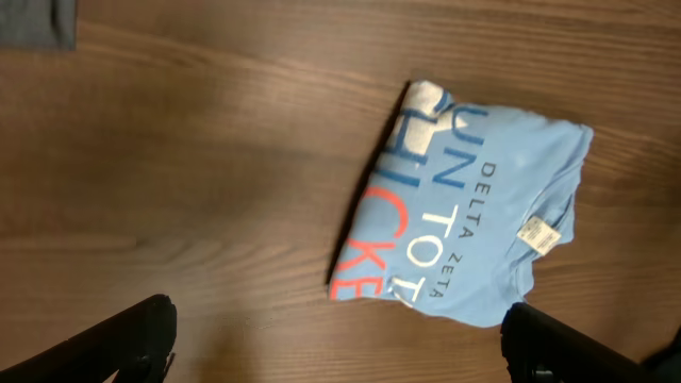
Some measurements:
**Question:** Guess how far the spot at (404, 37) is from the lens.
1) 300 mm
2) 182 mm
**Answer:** 1

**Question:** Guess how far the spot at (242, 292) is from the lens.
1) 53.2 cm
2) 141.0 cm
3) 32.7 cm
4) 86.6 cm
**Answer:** 3

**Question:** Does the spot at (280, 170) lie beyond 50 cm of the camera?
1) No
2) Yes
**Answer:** 1

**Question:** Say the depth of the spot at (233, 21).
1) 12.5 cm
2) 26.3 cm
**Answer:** 2

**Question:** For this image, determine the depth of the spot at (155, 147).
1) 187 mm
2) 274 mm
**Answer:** 2

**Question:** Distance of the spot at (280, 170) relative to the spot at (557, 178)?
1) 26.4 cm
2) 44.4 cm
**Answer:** 1

